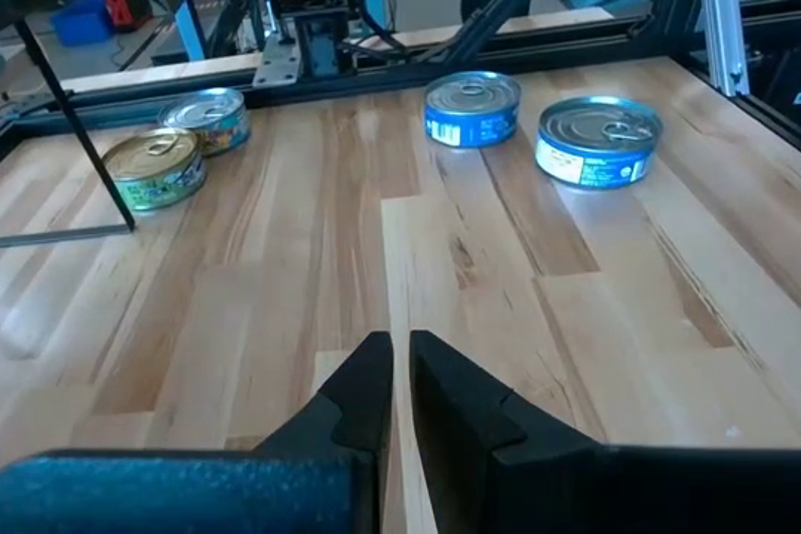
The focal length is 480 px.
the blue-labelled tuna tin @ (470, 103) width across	7.8 centimeters.
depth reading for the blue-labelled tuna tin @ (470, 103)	41.1 centimeters.
